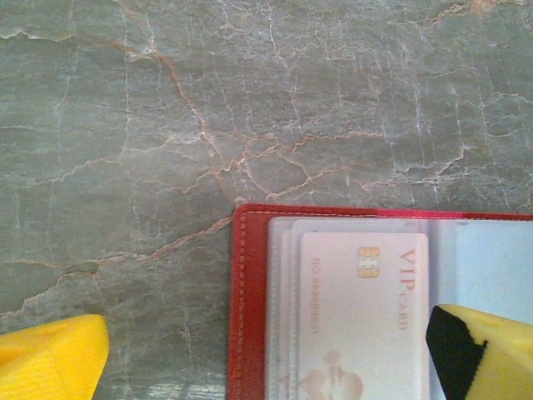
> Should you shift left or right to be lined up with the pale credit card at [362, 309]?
Right.
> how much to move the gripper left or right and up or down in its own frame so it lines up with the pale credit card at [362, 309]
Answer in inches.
Right by 1.5 inches, down by 1.0 inches.
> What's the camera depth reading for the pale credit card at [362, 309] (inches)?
5.3 inches.
